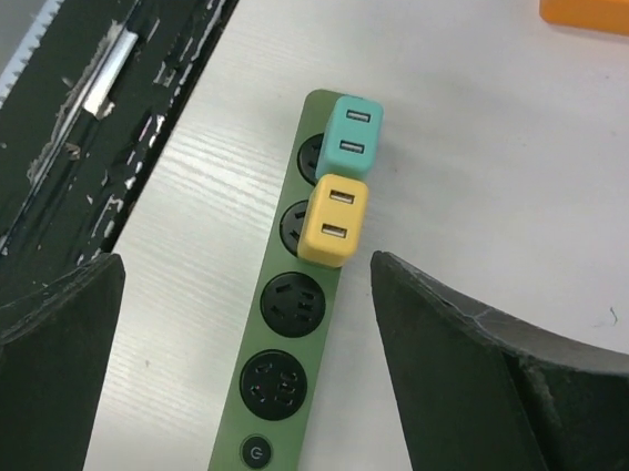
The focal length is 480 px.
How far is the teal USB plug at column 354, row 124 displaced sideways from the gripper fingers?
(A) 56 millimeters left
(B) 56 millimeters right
B
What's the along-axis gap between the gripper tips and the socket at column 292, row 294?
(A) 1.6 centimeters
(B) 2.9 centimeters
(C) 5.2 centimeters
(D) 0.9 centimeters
C
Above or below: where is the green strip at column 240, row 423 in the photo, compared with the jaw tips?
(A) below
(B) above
A
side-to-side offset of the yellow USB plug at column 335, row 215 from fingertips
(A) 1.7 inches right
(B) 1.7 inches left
A
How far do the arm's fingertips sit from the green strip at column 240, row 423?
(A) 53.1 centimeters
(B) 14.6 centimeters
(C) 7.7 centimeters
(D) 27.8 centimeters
B
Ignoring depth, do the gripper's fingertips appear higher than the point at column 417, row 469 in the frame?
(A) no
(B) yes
B
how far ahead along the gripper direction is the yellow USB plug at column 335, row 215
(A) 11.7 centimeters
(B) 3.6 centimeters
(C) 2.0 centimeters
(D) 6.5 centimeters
D
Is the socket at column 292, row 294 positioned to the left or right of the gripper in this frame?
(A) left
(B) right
B
